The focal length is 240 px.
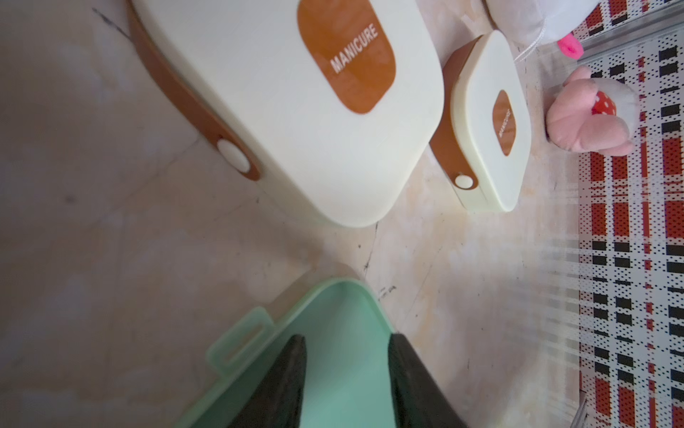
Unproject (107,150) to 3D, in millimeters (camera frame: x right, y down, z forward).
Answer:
(-65, -16, 66)

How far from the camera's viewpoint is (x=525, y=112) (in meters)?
0.207

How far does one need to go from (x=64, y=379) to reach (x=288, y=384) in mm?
56

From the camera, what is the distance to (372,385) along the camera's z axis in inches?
4.67

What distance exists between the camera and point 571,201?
46.2 cm

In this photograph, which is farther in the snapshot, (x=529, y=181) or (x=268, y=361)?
(x=529, y=181)

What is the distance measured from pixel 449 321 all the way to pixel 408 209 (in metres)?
0.090

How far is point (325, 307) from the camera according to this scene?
0.341 ft

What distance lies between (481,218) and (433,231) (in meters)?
0.076

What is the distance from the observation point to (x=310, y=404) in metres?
0.098

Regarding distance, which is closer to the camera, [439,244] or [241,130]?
[241,130]

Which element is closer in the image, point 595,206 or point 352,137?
point 352,137

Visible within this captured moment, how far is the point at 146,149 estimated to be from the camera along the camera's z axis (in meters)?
0.071

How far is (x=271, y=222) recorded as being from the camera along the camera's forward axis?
0.310 feet

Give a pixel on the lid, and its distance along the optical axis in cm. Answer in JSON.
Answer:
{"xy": [344, 370], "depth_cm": 10.9}

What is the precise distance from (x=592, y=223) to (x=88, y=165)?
795 millimetres

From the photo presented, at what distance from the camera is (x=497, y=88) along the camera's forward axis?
0.559 feet

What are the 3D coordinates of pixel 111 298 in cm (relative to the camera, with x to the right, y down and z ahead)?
(-6.4, 2.2, 6.6)
